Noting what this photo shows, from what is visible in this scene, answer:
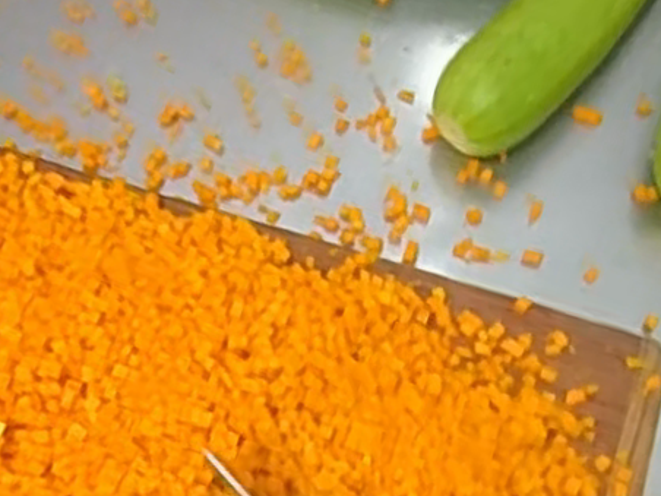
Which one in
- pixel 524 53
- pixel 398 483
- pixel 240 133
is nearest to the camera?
pixel 398 483

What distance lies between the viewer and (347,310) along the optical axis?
585mm

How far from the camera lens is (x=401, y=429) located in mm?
550

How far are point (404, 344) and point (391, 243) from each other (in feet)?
0.295

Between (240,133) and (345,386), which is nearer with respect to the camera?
(345,386)

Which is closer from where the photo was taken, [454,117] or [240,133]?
[454,117]

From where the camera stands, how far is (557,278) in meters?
0.634

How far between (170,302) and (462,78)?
0.727ft

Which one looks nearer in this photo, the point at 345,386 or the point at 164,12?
the point at 345,386

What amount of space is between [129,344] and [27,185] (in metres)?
0.138

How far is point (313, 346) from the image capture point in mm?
568

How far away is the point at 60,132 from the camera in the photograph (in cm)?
69.6

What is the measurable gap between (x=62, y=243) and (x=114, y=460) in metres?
0.144

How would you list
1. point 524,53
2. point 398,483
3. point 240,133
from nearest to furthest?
point 398,483
point 524,53
point 240,133

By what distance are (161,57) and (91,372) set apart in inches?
9.90

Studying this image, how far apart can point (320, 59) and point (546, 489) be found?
13.11 inches

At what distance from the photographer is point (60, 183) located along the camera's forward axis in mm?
643

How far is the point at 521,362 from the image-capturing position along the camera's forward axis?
57.8 centimetres

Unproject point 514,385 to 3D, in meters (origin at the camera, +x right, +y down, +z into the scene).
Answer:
(0.103, 0.077, 0.572)

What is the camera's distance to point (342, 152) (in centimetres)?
67.9

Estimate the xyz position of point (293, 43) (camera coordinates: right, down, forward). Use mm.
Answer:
(-26, -144, 717)

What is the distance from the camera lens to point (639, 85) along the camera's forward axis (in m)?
0.687

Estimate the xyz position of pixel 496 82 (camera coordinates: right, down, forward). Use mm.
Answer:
(100, -100, 615)
